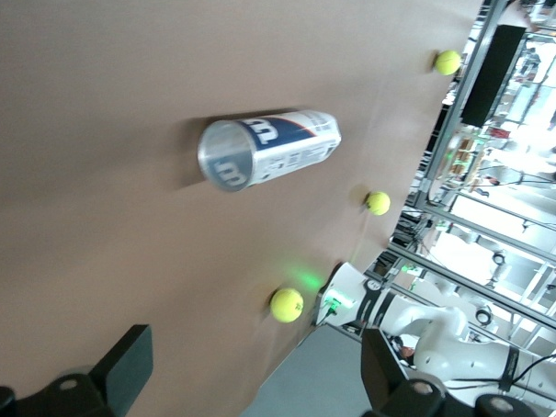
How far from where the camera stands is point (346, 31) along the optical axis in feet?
1.814

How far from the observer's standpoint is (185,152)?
0.375 meters

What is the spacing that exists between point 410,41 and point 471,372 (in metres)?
0.802

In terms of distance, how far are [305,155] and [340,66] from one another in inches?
8.31

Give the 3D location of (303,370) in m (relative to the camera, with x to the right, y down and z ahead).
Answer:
(0.074, 0.466, 1.013)

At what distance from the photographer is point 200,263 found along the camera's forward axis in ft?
1.578

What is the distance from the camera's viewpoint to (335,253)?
1.012 metres

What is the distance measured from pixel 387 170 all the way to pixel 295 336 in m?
0.578

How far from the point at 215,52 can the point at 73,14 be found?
139 mm

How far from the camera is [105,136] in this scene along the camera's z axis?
11.53 inches

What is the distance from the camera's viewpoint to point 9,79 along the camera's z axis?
22.5cm

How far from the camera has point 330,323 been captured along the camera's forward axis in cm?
112.3

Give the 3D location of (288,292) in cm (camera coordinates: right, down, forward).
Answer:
(2.1, 17.2, 72.8)

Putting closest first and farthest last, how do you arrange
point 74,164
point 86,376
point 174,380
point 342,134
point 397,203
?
point 86,376 → point 74,164 → point 174,380 → point 342,134 → point 397,203

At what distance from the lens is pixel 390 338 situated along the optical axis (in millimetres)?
1003

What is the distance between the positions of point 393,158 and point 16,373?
1.053 metres

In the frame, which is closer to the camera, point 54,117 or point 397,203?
point 54,117

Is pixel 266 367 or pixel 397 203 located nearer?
pixel 266 367

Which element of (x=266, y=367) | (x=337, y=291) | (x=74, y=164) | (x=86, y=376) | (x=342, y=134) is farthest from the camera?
(x=337, y=291)

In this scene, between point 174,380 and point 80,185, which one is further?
point 174,380

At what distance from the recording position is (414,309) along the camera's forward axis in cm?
99.7

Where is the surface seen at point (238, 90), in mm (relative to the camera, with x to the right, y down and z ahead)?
(-45, -134, 405)

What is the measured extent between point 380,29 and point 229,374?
0.729 metres
